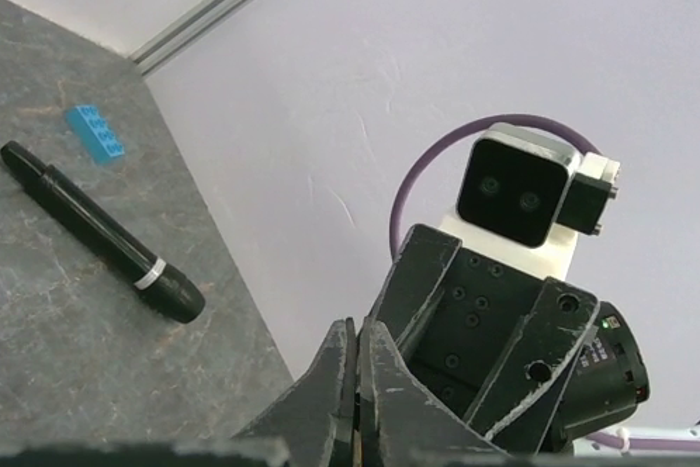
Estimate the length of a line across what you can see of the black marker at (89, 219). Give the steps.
Real size ≈ 23.3 cm
Opposite edges: (7, 144), (197, 317)
Size in pixels = √((197 − 7)² + (317 − 144)²) = 257 px
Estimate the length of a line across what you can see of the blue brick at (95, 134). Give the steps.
Real size ≈ 6.8 cm
Opposite edges: (76, 106), (112, 159)
Size in pixels = √((112 − 76)² + (159 − 106)²) = 64 px
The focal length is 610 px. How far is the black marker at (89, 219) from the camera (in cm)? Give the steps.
Distance from the camera = focal length × real size ÷ size in pixels = 610 × 23.3 ÷ 257 = 55.3 cm
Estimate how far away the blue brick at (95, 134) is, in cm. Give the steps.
Distance from the camera = focal length × real size ÷ size in pixels = 610 × 6.8 ÷ 64 = 64.8 cm
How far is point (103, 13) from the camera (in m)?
0.81
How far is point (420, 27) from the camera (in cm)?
82.9
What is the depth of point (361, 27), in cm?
85.1
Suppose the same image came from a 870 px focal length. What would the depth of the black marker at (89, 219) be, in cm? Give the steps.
Distance from the camera = focal length × real size ÷ size in pixels = 870 × 23.3 ÷ 257 = 78.9 cm
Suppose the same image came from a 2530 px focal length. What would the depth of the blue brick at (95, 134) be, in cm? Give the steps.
Distance from the camera = focal length × real size ÷ size in pixels = 2530 × 6.8 ÷ 64 = 268.8 cm
